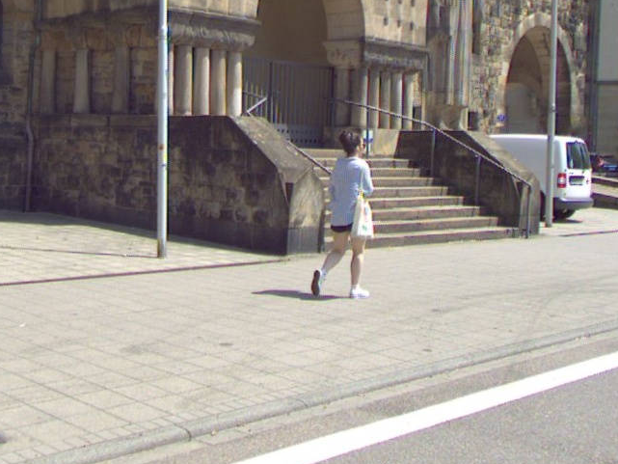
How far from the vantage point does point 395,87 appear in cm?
1973

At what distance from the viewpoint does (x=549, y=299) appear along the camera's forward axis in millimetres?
10524

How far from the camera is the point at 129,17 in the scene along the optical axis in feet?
49.2

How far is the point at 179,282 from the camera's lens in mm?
10026

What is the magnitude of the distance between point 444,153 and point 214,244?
276 inches

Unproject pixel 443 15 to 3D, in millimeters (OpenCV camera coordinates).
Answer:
(3531, -5637, 26603)

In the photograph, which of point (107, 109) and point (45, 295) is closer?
point (45, 295)

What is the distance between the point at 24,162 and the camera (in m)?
16.7

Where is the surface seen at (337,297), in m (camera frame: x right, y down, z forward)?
(0.26, 0.62, 9.79)

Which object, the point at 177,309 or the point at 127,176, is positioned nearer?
the point at 177,309

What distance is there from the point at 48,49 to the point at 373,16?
6.25m

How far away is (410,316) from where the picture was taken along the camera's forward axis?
8.93m

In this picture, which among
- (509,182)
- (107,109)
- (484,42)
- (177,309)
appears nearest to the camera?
(177,309)

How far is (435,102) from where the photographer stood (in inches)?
1071

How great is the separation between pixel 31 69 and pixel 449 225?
25.4 feet

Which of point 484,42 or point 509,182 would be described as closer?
point 509,182

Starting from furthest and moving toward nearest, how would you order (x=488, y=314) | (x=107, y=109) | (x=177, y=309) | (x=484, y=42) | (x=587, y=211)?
(x=484, y=42)
(x=587, y=211)
(x=107, y=109)
(x=488, y=314)
(x=177, y=309)

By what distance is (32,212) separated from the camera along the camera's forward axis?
53.2 ft

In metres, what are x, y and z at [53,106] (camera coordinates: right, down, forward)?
(-4.62, -2.18, 16.85)

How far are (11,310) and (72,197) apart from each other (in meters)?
8.41

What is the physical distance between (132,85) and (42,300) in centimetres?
778

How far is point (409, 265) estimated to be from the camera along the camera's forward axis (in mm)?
12581

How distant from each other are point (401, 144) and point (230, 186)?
6.68 meters
